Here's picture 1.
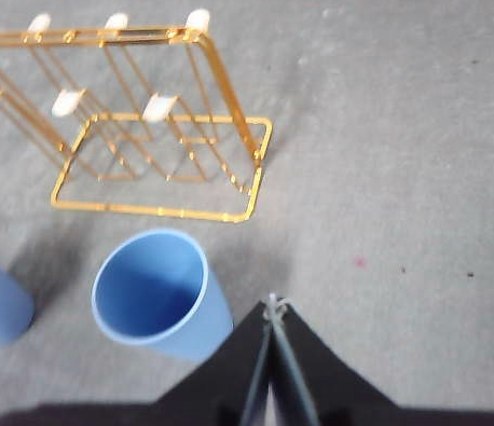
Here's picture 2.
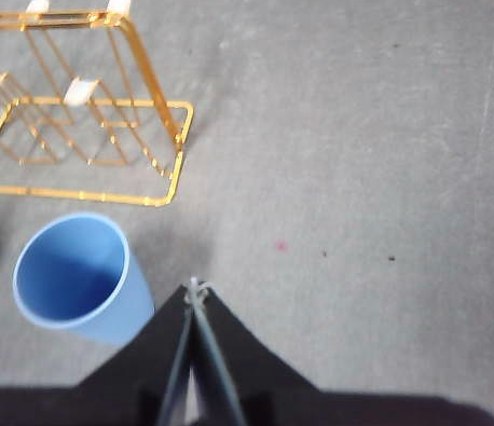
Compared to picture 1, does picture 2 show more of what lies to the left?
no
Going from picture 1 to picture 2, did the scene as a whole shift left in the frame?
yes
